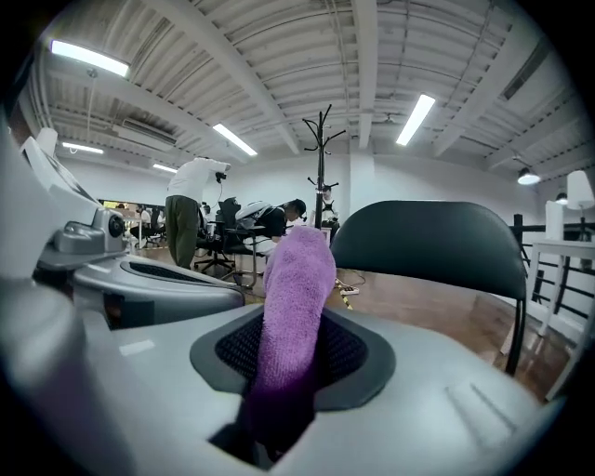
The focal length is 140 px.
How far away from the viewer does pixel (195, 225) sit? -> It's roughly 1310mm from the lens.
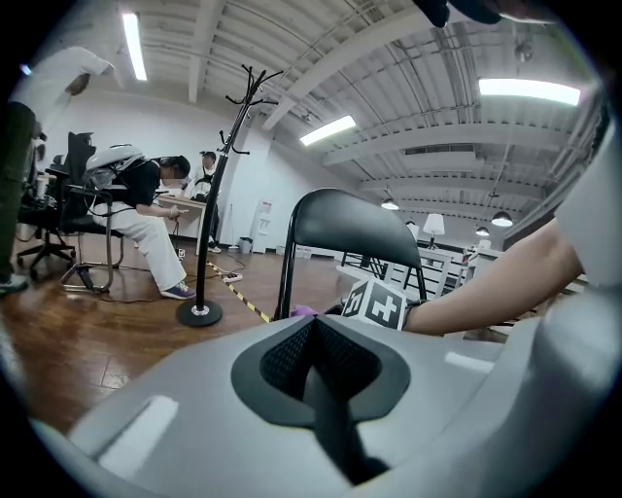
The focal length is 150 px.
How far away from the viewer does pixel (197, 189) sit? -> It's roughly 1855mm from the lens.
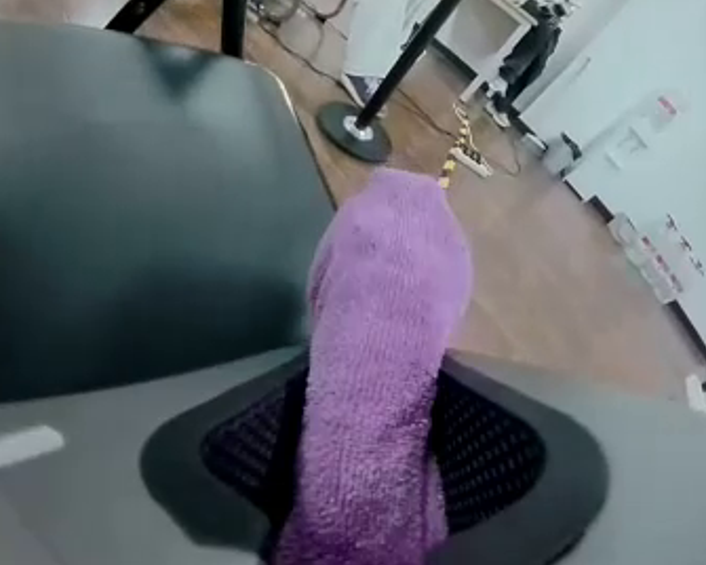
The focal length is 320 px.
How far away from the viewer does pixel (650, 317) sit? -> It's roughly 1820mm from the lens.
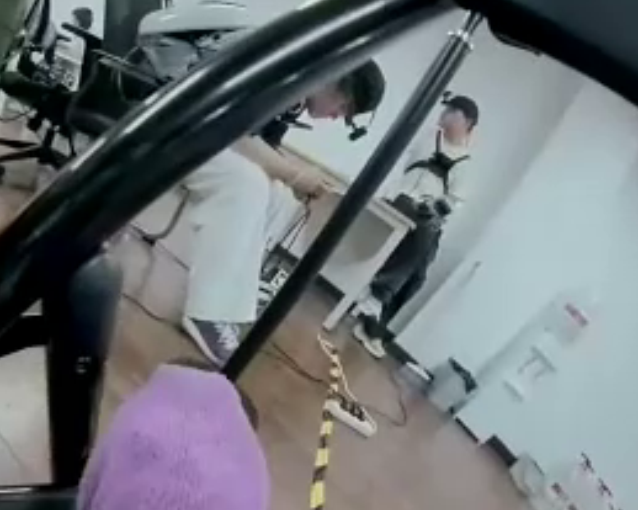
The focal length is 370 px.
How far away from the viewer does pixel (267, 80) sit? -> It's roughly 97mm from the lens.
